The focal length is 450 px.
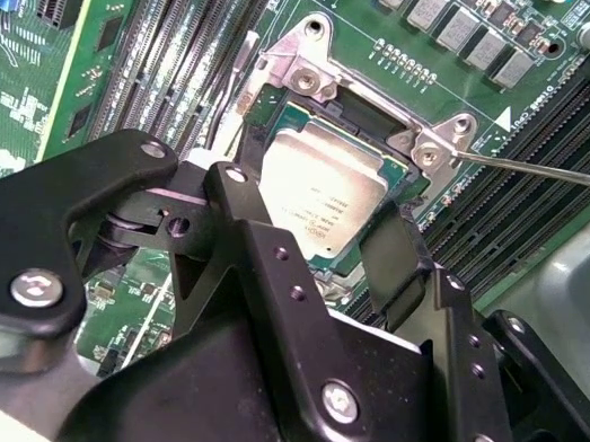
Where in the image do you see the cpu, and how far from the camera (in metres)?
(324, 186), 0.150 metres

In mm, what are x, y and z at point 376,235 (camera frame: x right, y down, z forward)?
(28, 5, 154)

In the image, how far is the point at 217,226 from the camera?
99 mm

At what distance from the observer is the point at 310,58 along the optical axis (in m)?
0.132

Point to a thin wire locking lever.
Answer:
(557, 173)

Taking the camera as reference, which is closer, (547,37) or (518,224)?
(547,37)

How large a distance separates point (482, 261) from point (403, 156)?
0.056 m

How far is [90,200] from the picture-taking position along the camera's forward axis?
81 mm

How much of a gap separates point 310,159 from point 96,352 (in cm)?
15.2

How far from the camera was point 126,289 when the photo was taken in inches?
7.60

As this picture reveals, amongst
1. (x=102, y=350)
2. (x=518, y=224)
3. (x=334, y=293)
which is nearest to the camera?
(x=518, y=224)

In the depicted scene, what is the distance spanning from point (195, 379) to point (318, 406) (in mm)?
17

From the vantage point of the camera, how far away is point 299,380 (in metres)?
0.063

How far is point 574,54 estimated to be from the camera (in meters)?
0.129

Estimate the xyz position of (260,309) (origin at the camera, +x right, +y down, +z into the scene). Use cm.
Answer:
(-0.6, 1.5, 7.4)

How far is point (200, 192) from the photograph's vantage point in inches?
4.24

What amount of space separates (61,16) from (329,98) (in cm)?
8.0

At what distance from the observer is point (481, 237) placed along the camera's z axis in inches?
6.49

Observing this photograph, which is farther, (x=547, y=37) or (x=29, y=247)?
(x=547, y=37)
